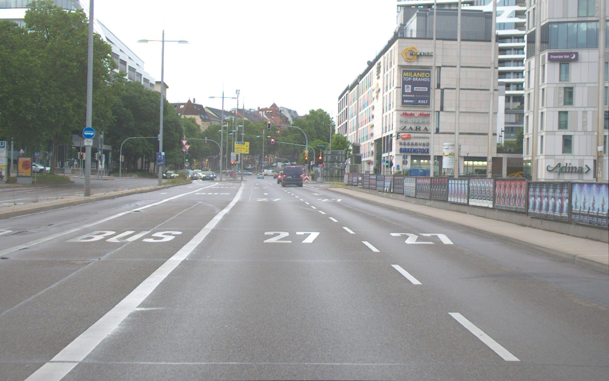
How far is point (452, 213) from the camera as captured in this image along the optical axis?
35.4 meters

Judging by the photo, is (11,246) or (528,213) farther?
(528,213)

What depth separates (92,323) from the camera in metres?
10.7

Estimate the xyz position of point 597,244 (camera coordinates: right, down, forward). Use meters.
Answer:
(5.64, 1.10, 20.78)

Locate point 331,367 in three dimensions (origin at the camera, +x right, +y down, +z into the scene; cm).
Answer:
(22, 139, 841)

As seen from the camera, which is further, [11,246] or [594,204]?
[594,204]

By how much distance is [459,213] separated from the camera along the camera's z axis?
35.4 metres

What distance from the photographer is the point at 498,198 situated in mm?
32966

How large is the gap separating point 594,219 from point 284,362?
15817 millimetres

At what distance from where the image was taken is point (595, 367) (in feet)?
27.9

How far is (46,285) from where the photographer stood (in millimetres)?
14189

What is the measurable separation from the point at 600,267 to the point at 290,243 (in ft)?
23.1

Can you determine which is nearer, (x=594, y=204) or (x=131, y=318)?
(x=131, y=318)

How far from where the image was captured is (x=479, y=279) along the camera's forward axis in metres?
15.5

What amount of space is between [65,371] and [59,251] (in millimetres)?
12050

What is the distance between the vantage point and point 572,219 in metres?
25.0

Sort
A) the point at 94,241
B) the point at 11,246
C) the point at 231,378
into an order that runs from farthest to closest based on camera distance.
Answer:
1. the point at 94,241
2. the point at 11,246
3. the point at 231,378

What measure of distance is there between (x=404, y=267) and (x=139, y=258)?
450cm

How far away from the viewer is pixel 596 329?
10.7 m

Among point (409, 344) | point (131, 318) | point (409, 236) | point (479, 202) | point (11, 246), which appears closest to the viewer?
point (409, 344)

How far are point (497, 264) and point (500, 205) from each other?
15177mm

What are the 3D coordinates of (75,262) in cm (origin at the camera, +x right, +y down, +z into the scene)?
(-372, 122, 1776)

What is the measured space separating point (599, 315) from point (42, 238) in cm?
1431
